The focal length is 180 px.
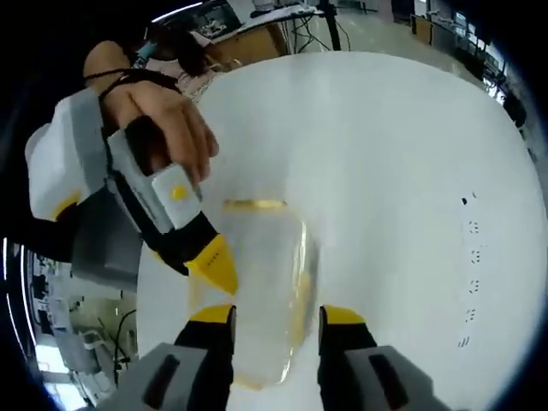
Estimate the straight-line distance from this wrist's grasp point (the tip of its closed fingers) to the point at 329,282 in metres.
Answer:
0.090

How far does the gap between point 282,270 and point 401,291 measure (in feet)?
0.504

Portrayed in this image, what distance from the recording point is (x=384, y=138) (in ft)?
0.741

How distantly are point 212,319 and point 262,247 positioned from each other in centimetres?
15.4

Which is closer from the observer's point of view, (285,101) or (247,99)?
(285,101)

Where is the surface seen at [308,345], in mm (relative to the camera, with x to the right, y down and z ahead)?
(41, 155, 180)

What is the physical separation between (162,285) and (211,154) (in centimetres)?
28.6

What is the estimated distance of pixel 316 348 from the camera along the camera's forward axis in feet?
0.577

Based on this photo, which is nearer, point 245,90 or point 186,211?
point 186,211

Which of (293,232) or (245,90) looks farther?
(245,90)

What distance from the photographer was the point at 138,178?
0.220ft

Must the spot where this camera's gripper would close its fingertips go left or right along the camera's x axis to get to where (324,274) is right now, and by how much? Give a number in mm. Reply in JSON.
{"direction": "right", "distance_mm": 47}

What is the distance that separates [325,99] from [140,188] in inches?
13.66

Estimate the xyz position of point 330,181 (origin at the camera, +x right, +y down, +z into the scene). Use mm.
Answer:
(76, -52, 233)

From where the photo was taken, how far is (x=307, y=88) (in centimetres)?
30.9

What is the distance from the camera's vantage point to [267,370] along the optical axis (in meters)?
0.181

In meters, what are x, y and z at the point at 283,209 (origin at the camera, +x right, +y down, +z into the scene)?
(0.012, -0.014, 0.243)

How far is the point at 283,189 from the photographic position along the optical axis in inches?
9.88

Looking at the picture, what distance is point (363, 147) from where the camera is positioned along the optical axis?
233mm

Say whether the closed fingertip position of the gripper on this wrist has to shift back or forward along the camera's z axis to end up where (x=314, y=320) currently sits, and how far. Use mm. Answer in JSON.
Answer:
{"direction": "forward", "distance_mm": 61}

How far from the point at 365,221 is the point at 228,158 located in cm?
24.7

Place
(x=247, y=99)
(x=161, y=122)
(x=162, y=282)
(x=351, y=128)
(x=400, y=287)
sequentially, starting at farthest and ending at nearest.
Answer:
(x=247, y=99), (x=162, y=282), (x=351, y=128), (x=400, y=287), (x=161, y=122)

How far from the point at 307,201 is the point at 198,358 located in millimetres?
214

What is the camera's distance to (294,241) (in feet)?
0.738

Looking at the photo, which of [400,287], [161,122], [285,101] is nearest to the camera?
[161,122]

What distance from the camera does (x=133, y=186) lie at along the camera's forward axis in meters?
0.072

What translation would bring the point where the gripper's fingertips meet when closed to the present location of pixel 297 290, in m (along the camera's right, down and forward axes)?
(0.016, 0.031, 0.078)
